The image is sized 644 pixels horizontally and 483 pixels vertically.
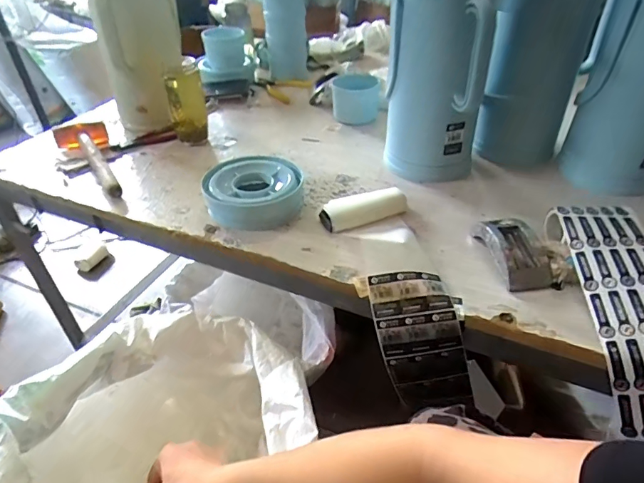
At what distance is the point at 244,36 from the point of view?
1112mm

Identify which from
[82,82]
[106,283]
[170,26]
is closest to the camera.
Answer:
[170,26]

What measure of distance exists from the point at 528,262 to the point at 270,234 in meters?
0.357

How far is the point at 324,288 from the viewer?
58.4 centimetres

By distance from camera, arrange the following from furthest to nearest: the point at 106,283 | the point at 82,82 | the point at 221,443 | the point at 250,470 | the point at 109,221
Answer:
1. the point at 82,82
2. the point at 106,283
3. the point at 109,221
4. the point at 221,443
5. the point at 250,470

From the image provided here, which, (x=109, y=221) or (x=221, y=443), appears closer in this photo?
(x=221, y=443)

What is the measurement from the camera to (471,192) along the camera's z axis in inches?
28.36

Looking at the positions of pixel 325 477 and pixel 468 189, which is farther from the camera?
pixel 468 189

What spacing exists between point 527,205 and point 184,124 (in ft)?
2.098

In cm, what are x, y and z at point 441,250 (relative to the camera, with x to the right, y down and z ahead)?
(16.7, 1.2, 60.8)

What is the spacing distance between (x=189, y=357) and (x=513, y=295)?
441 millimetres

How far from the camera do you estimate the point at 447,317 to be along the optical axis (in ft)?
1.718

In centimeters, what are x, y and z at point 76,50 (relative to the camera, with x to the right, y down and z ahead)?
(-116.6, -90.5, 206.8)

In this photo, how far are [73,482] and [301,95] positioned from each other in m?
0.867

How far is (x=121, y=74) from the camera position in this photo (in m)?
0.838

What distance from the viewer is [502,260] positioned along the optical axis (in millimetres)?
554

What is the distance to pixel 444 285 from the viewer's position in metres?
0.548

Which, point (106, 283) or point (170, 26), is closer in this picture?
point (170, 26)

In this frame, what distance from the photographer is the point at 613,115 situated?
0.729m

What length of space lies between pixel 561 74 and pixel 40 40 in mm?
2161

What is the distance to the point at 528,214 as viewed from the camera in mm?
666

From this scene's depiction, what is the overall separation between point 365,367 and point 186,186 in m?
0.646

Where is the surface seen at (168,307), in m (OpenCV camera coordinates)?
(-0.312, 0.134, 0.884)
